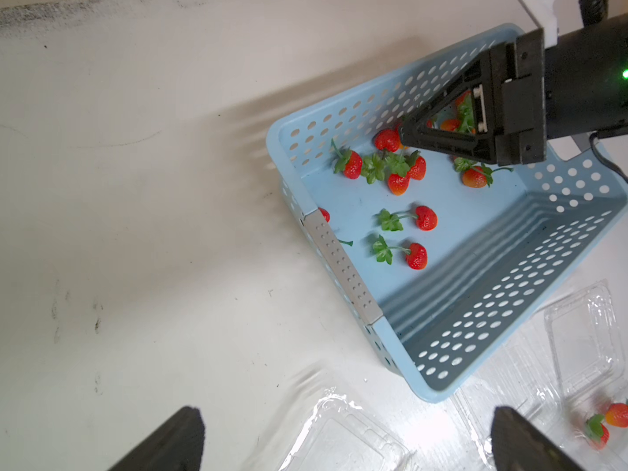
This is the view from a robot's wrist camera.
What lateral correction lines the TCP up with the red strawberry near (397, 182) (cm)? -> Looks like 5 cm right.
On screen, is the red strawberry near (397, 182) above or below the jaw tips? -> In the shot, the red strawberry near (397, 182) is above the jaw tips.
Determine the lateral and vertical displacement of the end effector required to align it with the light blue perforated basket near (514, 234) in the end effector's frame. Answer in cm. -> You'd move 19 cm right and 5 cm down.
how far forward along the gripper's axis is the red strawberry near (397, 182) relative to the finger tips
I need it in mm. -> 239 mm.
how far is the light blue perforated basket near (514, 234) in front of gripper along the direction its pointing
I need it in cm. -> 25 cm ahead.
